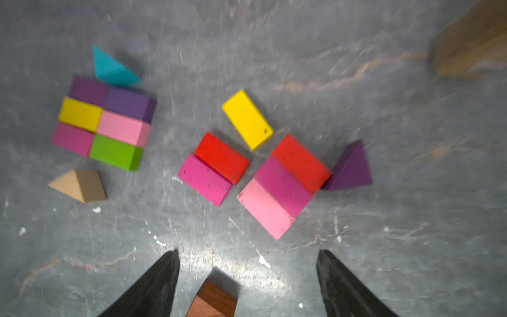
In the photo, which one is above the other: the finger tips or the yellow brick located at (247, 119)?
The yellow brick located at (247, 119) appears above the finger tips in the photo.

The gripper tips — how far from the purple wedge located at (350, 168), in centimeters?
It's 12.9cm.

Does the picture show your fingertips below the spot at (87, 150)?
Yes.

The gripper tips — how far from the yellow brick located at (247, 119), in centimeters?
It's 14.0cm.

